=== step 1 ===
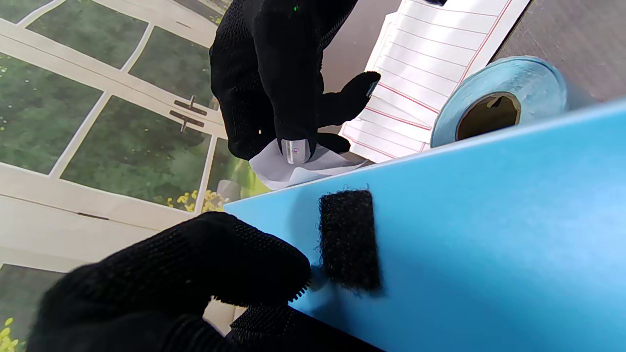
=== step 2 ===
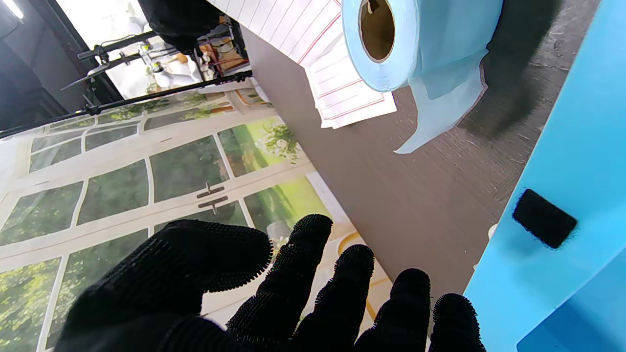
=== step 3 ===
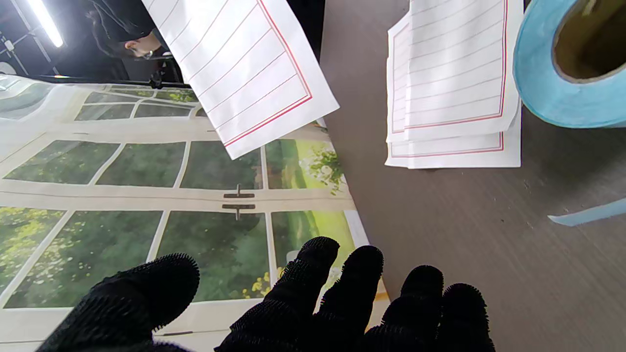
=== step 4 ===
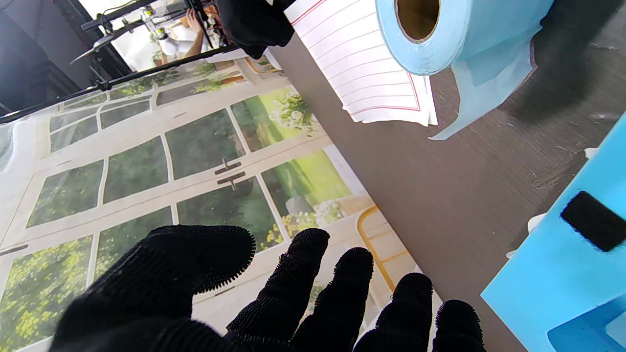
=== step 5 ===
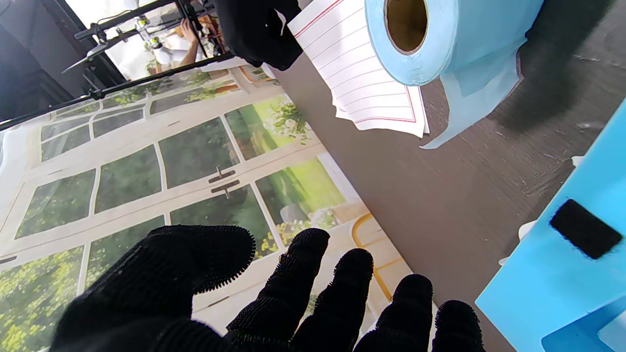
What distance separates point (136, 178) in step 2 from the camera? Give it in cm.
About 74.2 cm
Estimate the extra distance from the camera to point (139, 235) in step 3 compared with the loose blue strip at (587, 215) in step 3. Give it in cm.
About 32.9 cm
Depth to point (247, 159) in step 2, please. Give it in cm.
About 75.3 cm
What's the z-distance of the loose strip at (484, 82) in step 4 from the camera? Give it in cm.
About 16.3 cm
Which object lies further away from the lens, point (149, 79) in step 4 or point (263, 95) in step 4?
Point (149, 79) in step 4
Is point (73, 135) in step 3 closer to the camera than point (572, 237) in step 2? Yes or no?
No
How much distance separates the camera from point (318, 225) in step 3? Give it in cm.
About 57.7 cm
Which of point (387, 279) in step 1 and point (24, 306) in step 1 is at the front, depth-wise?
Point (387, 279) in step 1
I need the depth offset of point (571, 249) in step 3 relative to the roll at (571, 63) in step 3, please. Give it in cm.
About 5.7 cm
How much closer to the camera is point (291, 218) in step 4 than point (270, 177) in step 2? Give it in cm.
12.0 cm
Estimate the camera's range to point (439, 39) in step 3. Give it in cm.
About 28.0 cm
